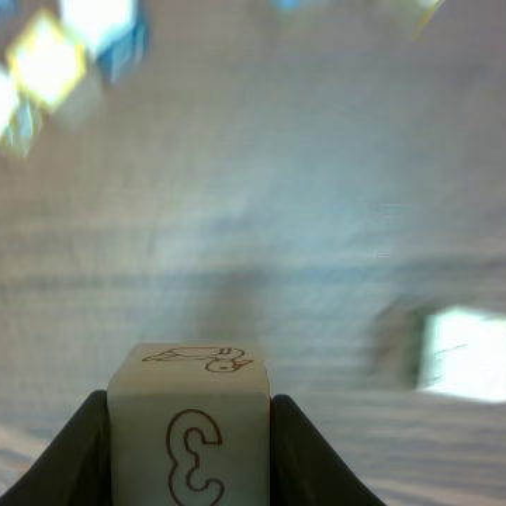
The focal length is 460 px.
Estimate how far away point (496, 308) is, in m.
0.226
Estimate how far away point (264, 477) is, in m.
0.079
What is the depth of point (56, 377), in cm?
24.1
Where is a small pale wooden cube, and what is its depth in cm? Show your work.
Location: (189, 388)
Opposite edges: (111, 425), (269, 425)
Apparent span = 269 − 111 = 158 px
True span ≈ 2.8 cm
Depth = focal length × true span / apparent span = 460 × 2.8 / 158 = 8.2 cm
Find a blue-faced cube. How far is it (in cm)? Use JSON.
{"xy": [120, 56], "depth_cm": 24.0}
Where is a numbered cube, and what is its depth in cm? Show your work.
Location: (479, 346)
Opposite edges: (473, 399), (484, 312)
Apparent span = √((484 − 473)² + (399 − 312)²) = 88 px
True span ≈ 4.2 cm
Depth = focal length × true span / apparent span = 460 × 4.2 / 88 = 22.0 cm
